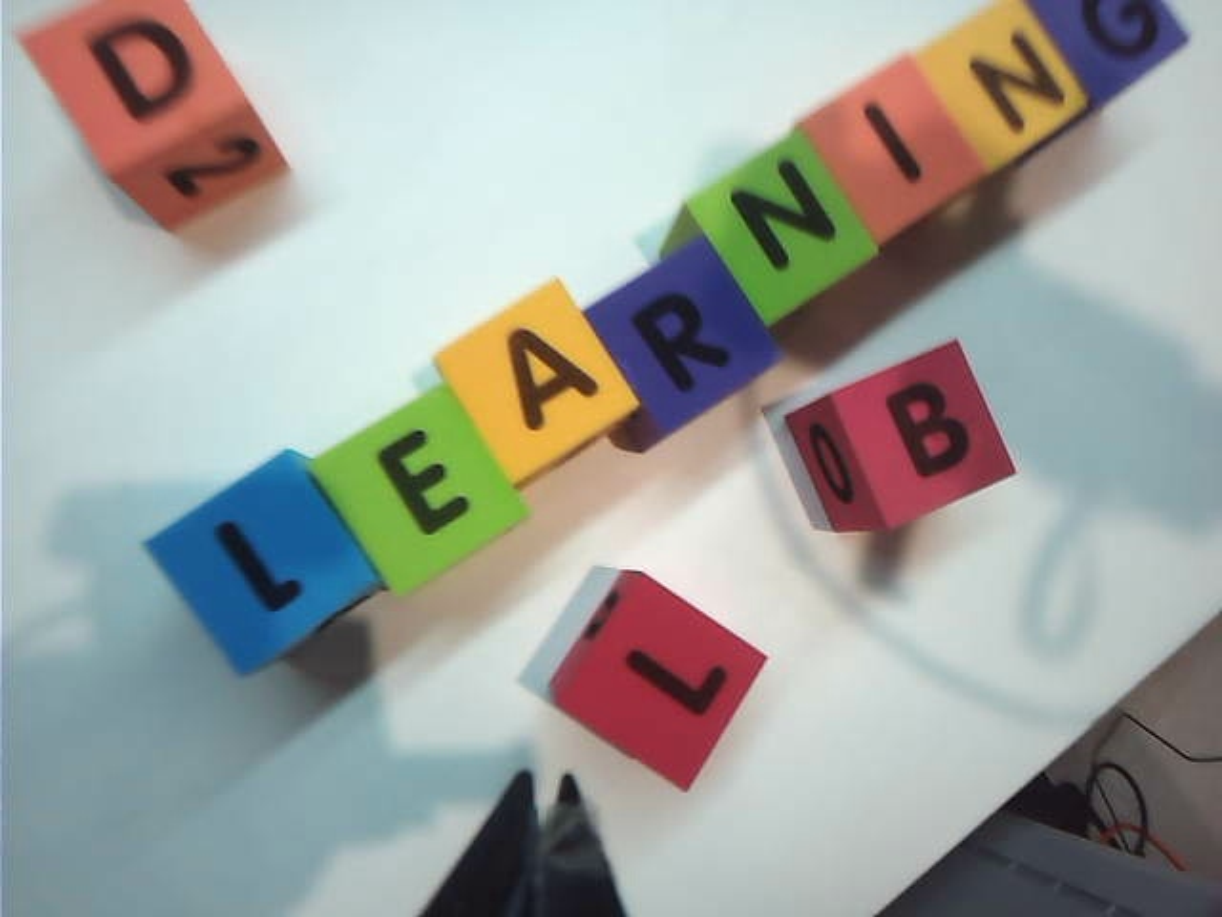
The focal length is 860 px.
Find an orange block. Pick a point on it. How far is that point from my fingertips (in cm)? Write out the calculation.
Where the fingertips would meet: at (542, 808), depth: about 9.5 cm
Orange block: at (167, 123), depth: about 27.1 cm
Forward = object depth - fingertip depth = 27.1 - 9.5 = 17.6 cm
Right of the fingertips: about -13.4 cm
Down from the fingertips: about -14.3 cm
Distance = sqrt(forward^2 + right^2 + down^2) = sqrt(17.6^2 + (-13.4)^2 + (-14.3)^2) = 26.3 cm
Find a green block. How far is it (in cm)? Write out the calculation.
Position in the image: (417, 486)
Edges: (375, 423), (464, 557)
Span in pixels = sqrt((464 - 375)^2 + (557 - 423)^2) = 161 px
Actual span: about 5.0 cm
Distance from the camera = focal length * actual span / span in pixels = 860 * 5.0 / 161 = 26.7 cm
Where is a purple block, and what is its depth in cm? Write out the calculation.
Position in the image: (680, 329)
Edges: (627, 285), (705, 407)
Span in pixels = sqrt((705 - 627)^2 + (407 - 285)^2) = 145 px
Actual span: about 4.8 cm
Distance from the camera = focal length * actual span / span in pixels = 860 * 4.8 / 145 = 28.5 cm
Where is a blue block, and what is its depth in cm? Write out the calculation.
Position in the image: (264, 562)
Edges: (193, 611), (336, 515)
Span in pixels = sqrt((336 - 193)^2 + (611 - 515)^2) = 172 px
Actual span: about 5.0 cm
Distance from the camera = focal length * actual span / span in pixels = 860 * 5.0 / 172 = 25.0 cm
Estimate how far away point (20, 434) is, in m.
0.305
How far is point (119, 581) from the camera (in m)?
0.306
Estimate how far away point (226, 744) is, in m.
0.305
